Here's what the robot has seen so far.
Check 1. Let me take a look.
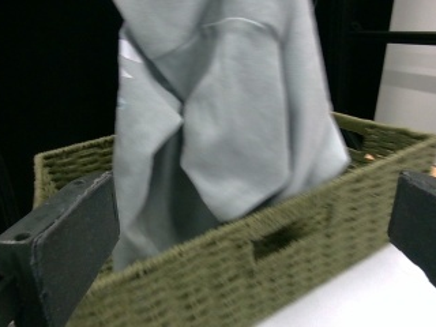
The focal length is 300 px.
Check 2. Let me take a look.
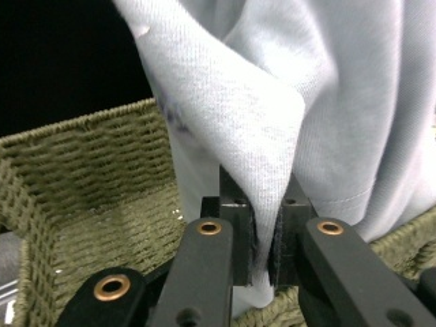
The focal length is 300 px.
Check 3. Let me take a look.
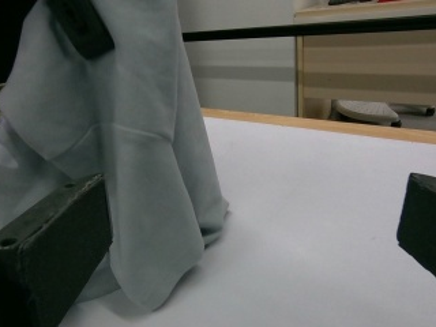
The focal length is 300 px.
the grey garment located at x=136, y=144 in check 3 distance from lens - 20 centimeters
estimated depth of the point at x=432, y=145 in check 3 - 39 centimeters
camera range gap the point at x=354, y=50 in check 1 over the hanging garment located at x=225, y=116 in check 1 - 108 centimeters
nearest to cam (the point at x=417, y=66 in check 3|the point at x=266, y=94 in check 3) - the point at x=417, y=66 in check 3
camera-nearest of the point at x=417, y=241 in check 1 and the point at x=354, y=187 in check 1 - the point at x=417, y=241 in check 1
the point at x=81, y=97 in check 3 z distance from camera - 20 centimeters
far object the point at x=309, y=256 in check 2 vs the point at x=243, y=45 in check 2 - the point at x=243, y=45 in check 2
